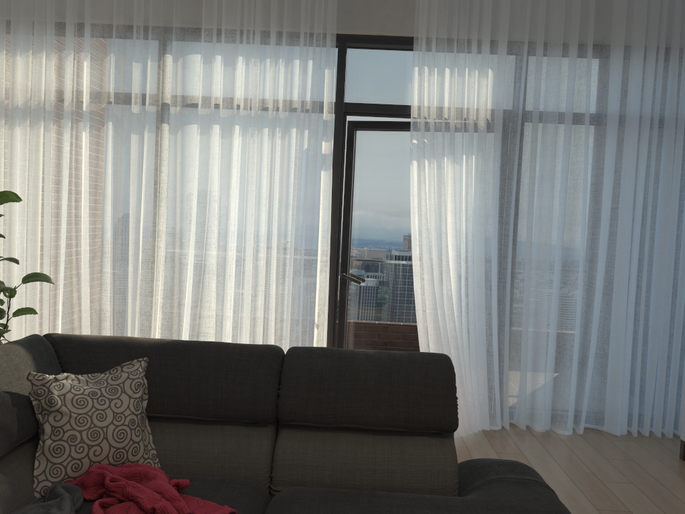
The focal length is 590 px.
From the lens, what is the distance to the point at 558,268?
3.71m

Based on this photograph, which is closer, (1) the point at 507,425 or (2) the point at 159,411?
(2) the point at 159,411

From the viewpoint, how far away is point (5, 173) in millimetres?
3778

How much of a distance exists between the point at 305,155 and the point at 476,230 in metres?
1.19

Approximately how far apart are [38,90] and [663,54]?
3.86 metres

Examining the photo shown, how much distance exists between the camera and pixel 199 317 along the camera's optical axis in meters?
3.86

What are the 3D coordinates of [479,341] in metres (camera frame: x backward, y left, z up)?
(-3.66, -0.85, -0.52)

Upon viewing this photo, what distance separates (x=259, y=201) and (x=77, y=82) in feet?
4.55

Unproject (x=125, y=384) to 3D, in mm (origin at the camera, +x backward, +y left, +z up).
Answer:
(-2021, 739, -434)

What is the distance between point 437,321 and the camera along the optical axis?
350 cm

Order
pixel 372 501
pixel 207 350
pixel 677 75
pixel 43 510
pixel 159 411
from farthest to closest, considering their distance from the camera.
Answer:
pixel 677 75, pixel 207 350, pixel 159 411, pixel 372 501, pixel 43 510

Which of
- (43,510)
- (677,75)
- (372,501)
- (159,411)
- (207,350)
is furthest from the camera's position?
(677,75)

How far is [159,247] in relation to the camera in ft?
12.7

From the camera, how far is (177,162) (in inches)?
147

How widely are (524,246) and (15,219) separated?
3232 mm

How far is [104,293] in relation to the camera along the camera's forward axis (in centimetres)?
392

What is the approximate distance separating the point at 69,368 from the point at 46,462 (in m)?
0.44

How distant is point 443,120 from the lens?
3.63 m

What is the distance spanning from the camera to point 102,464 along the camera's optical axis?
5.98ft

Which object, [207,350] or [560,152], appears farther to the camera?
[560,152]

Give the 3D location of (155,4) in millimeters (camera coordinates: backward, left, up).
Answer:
(-3673, 1158, 1563)

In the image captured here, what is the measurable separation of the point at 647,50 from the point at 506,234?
1.42 metres

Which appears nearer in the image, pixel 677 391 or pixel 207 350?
pixel 207 350
